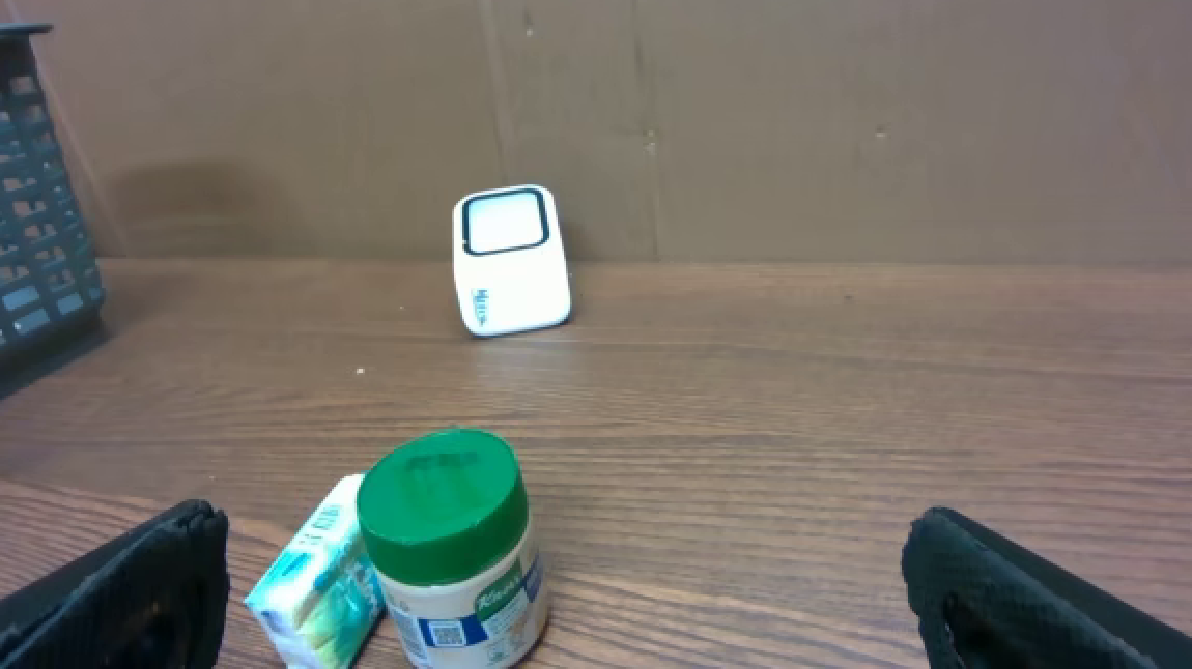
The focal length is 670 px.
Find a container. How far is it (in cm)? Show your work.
Position in the image: (442, 496)
Endpoints: (377, 573), (531, 534)
Span in the image = sqrt((531 - 377)**2 + (573 - 534)**2) = 159 px
Physical span ~ 6.0 cm
Distance from the camera = focal length * physical span / span in the image = 670 * 6.0 / 159 = 25.3 cm
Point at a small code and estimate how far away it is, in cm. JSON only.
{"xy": [407, 626], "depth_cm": 26.2}
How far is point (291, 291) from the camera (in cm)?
70.4
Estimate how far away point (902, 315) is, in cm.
50.3
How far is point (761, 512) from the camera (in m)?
0.343
